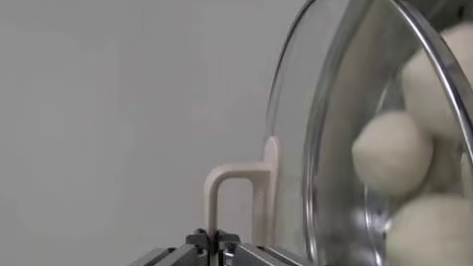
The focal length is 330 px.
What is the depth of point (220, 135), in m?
0.540
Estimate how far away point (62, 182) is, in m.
0.537
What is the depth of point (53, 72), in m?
0.520
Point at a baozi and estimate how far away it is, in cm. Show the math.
Pixel: (390, 151)
Opposite edges: (362, 131), (424, 176)
Size in pixels = √((424 - 362)² + (176 - 131)²) = 77 px
Actual size ≈ 6.1 cm
Depth = focal length × actual size / size in pixels = 330 × 6.1 / 77 = 26.1 cm
